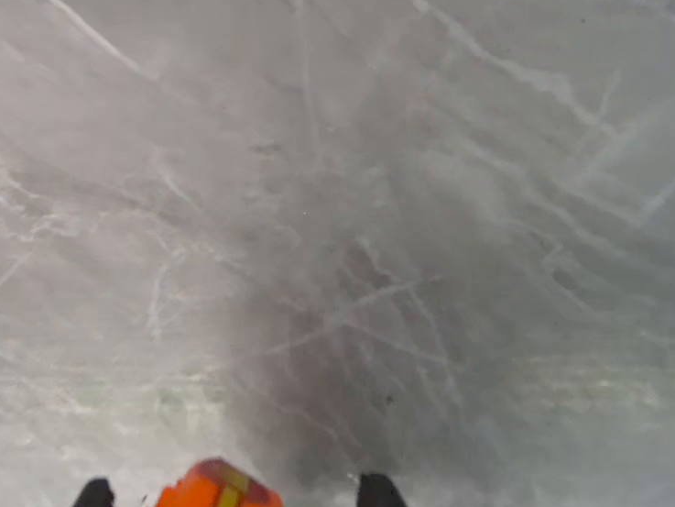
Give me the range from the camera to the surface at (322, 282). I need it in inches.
about 5.2in

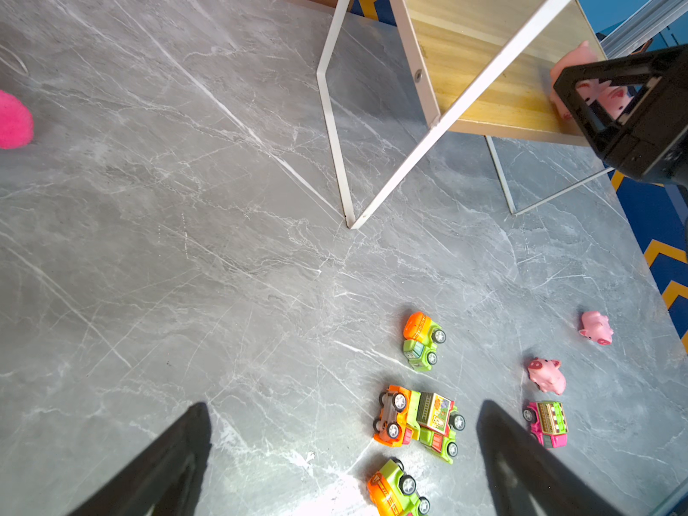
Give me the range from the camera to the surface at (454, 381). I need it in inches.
about 12.7in

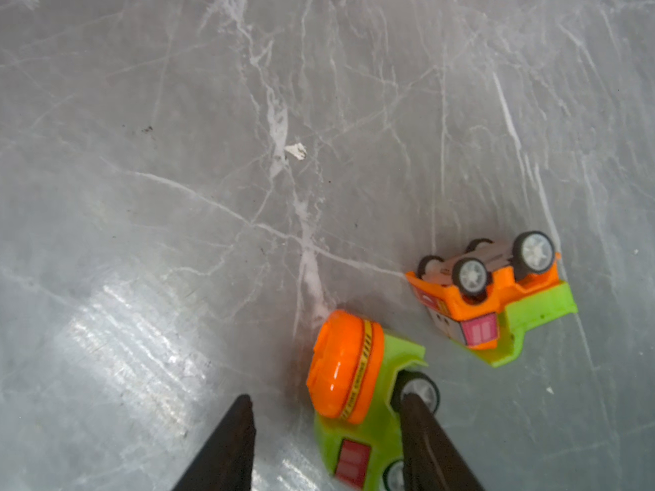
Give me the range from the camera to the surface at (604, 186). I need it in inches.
about 5.8in

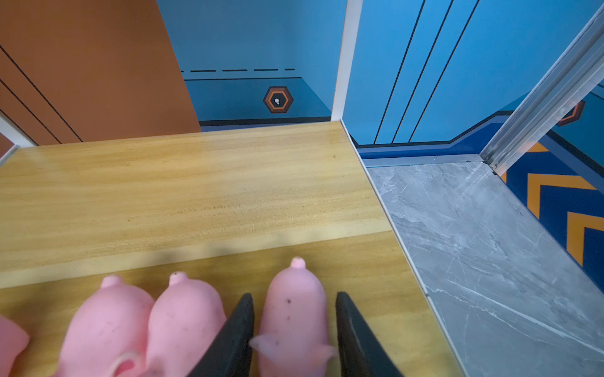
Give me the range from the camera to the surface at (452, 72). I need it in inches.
about 13.2in

